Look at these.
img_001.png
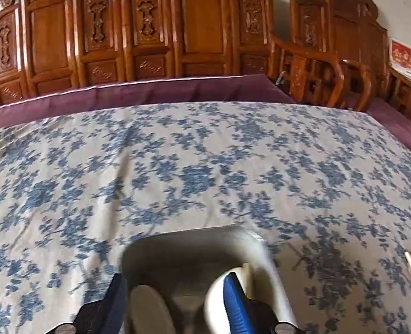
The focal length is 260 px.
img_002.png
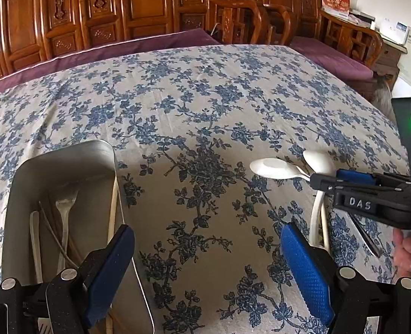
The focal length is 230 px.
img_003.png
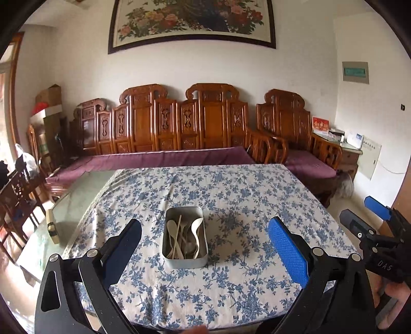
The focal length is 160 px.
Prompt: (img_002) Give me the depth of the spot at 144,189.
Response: 25.4 centimeters

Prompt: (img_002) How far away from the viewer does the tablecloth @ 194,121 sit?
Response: 34.4 centimeters

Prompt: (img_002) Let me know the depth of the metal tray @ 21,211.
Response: 18.1 centimeters

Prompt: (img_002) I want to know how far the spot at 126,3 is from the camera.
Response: 91.5 centimeters

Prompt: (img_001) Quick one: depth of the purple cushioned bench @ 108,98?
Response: 91.6 centimeters

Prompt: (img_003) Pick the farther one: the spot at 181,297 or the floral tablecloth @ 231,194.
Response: The floral tablecloth @ 231,194

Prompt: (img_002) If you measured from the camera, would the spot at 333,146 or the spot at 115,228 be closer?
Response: The spot at 115,228

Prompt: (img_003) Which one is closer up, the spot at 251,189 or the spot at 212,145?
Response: The spot at 251,189

